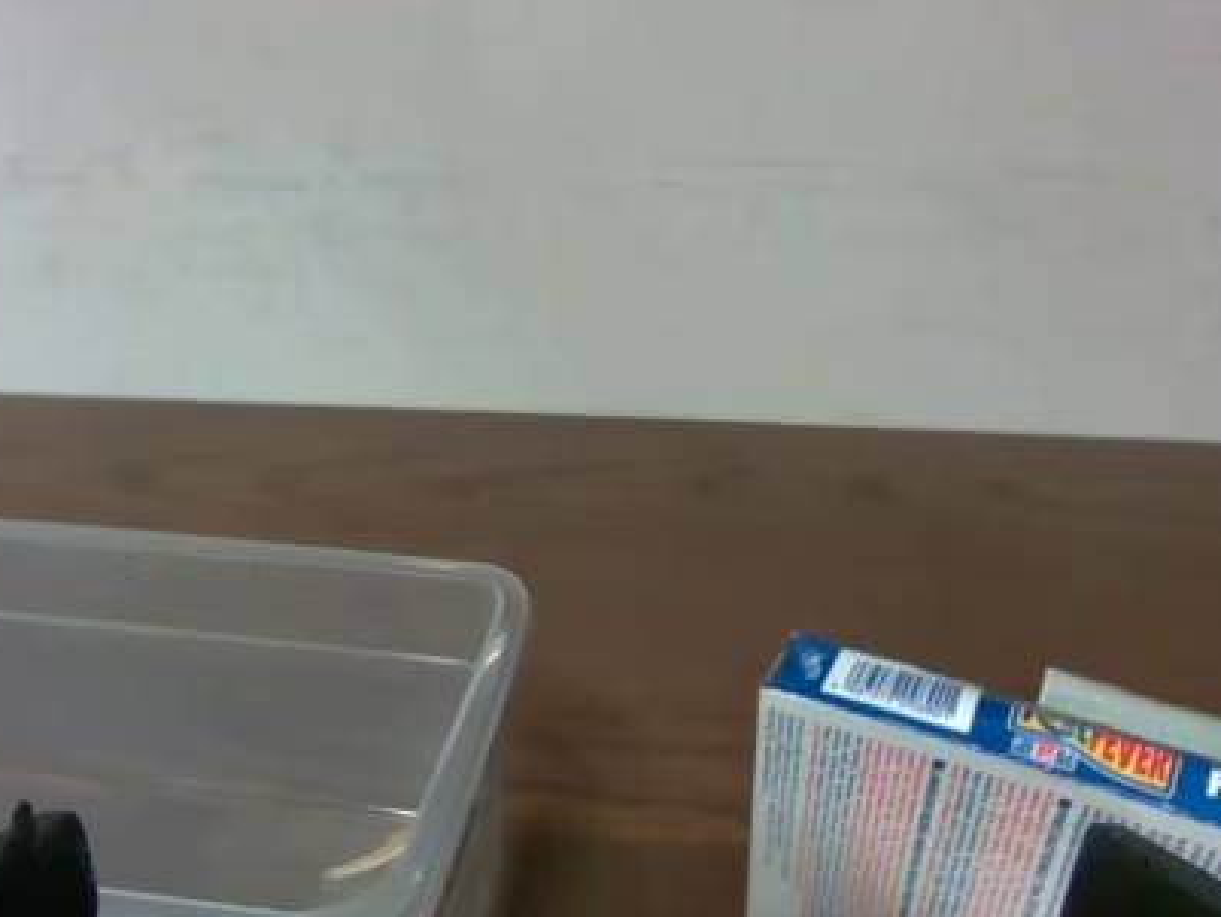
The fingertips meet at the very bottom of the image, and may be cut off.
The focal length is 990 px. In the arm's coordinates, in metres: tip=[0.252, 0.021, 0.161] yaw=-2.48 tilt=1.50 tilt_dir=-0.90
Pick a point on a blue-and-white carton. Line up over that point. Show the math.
Blue-and-white carton: pixel (1046, 848)
Going straight down, the gripper lands: below the picture
Error right in the picture ≈ 0.099 m
Error up in the picture ≈ 0.093 m
Picture right, in the arm's axes = (cos(yaw), sin(yaw)) = (cos(-2.48), sin(-2.48)) = (-0.789, -0.614)
Picture up, in the arm's axes = (-sin(yaw), cos(yaw)) = (0.614, -0.789)
Move = error right × picture right + error up × picture up = 0.099 × (-0.789, -0.614) + 0.093 × (0.614, -0.789) = (-0.021, -0.134) m
Target = tip + move = (0.252, 0.021) + (-0.021, -0.134) = (0.231, -0.113) m
Distance to move = √((-0.021)² + (-0.134)²) = 0.136 m
Already lined up (within 0.02 m)? 0.136 ≥ 0.02, so no
